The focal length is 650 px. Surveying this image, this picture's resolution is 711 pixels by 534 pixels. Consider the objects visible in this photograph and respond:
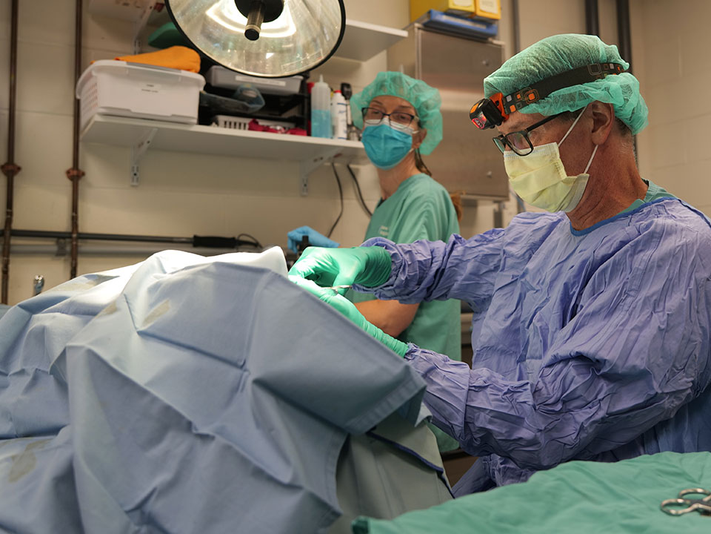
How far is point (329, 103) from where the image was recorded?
2.50 metres

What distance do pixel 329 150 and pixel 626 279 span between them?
1.73 m

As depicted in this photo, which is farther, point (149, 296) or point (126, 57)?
point (126, 57)

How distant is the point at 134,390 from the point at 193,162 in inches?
83.5

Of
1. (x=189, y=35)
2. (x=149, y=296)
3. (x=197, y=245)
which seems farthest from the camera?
(x=197, y=245)

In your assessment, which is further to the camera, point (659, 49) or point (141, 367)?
point (659, 49)

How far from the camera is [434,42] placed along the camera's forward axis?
276cm

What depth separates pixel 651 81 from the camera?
3.65 m

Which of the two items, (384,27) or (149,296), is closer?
(149,296)

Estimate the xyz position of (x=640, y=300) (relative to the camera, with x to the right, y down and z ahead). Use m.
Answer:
(0.40, 0.05, 0.88)

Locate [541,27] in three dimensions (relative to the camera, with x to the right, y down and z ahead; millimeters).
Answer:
(984, -1266, 3398)

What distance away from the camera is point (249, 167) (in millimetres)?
2676

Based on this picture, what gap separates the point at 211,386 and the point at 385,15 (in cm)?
272

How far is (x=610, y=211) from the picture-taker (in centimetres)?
113

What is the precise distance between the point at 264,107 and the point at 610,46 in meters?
1.58

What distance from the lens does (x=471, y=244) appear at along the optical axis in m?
1.44

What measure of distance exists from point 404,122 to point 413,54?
0.69m

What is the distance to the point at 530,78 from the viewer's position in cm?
115

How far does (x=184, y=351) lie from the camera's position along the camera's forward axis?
0.62 metres

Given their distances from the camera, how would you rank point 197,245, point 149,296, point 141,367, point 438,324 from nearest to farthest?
point 141,367 < point 149,296 < point 438,324 < point 197,245

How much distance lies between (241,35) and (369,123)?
1.15 metres

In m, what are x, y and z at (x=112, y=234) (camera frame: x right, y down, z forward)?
(-0.88, -0.12, 2.42)

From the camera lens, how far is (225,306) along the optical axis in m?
0.63
